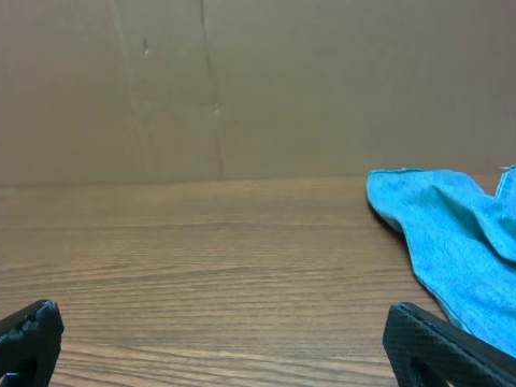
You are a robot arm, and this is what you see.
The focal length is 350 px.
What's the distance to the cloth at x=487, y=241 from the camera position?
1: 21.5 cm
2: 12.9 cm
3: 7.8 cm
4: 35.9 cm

4

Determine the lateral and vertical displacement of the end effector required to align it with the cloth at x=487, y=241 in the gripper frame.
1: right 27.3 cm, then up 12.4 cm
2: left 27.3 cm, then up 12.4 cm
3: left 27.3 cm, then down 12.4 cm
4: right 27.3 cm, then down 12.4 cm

4

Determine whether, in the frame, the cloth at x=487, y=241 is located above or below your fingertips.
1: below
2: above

2

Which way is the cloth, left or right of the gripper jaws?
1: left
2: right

2

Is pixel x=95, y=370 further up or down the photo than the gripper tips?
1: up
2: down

2

